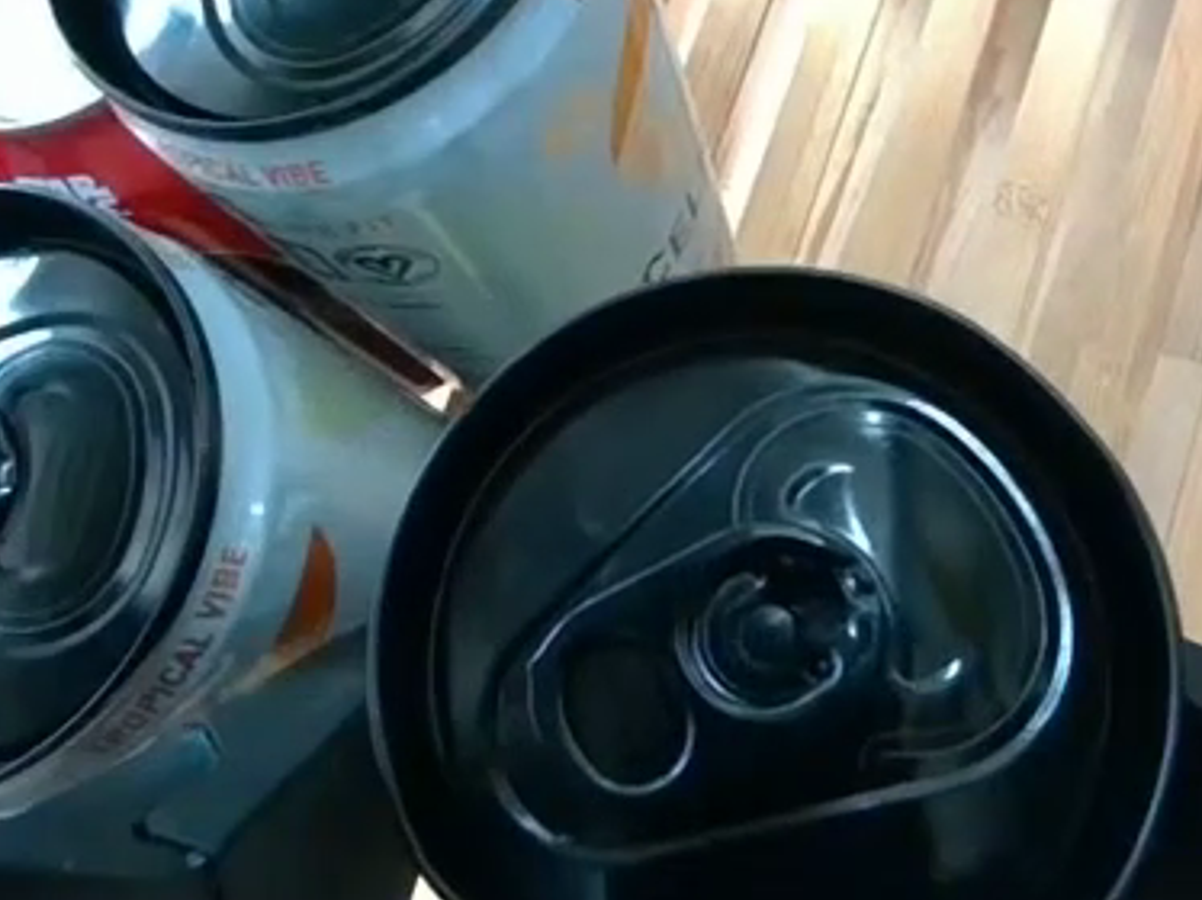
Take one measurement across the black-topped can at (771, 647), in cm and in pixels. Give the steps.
Actual size: about 5.9 cm
Edges: (374, 647), (1174, 647)
Apparent size = 1174 - 374 = 800 px
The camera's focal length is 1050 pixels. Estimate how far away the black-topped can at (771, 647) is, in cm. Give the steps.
Depth = focal length * actual size / apparent size = 1050 * 5.9 / 800 = 7.7 cm
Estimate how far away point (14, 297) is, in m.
0.091
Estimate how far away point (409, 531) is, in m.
0.082
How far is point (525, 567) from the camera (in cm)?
8.3
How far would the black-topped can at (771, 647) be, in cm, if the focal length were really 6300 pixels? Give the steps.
Depth = focal length * actual size / apparent size = 6300 * 5.9 / 800 = 46.5 cm
